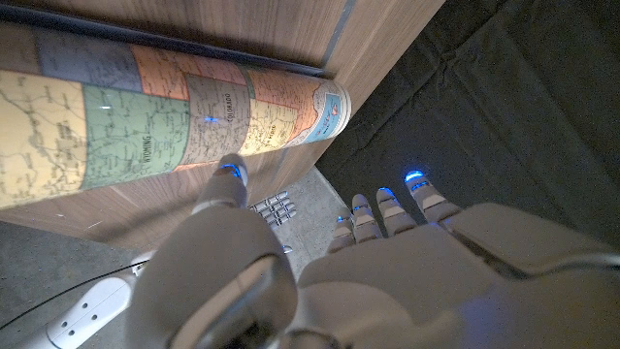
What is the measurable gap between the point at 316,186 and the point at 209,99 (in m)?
1.014

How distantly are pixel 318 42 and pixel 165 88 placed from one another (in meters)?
0.229

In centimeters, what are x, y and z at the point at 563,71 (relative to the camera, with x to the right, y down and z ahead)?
(47.2, -17.6, 40.9)

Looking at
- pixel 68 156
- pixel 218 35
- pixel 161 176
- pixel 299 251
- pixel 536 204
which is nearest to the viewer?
pixel 68 156

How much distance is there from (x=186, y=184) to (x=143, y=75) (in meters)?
0.359

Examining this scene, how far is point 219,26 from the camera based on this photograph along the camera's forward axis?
217 millimetres

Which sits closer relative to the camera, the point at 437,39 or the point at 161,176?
the point at 161,176

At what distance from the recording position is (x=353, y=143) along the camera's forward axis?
2.984 ft

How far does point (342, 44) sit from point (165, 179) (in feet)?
1.261

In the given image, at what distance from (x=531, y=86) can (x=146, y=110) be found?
2.144ft

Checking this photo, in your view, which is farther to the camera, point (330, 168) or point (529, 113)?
point (330, 168)

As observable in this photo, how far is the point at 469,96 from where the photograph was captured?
534mm

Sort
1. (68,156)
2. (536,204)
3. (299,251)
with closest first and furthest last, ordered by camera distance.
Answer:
(68,156) < (536,204) < (299,251)

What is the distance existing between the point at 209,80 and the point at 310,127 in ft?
0.497

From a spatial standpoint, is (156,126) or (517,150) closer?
(156,126)

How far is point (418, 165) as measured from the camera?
28.69 inches

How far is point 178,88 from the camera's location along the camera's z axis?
0.170m

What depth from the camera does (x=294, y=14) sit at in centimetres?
25.5

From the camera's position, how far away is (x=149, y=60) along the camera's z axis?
0.163 meters

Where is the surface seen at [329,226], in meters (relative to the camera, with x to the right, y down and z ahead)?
(0.103, 0.255, 1.129)

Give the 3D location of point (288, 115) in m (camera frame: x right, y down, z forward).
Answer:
(-0.026, -0.066, 0.269)

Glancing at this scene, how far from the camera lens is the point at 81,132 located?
0.427 ft

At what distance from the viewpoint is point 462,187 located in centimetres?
65.1
